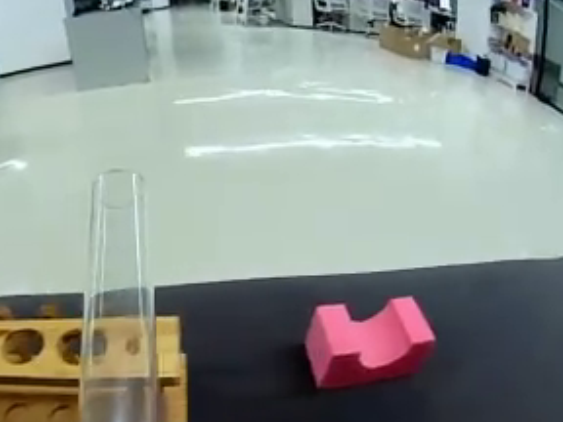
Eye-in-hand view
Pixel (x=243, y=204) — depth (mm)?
1953 mm, roughly.

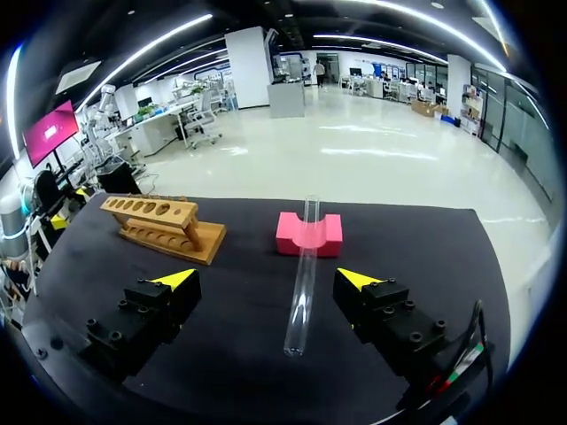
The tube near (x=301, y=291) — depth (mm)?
191 mm, roughly.

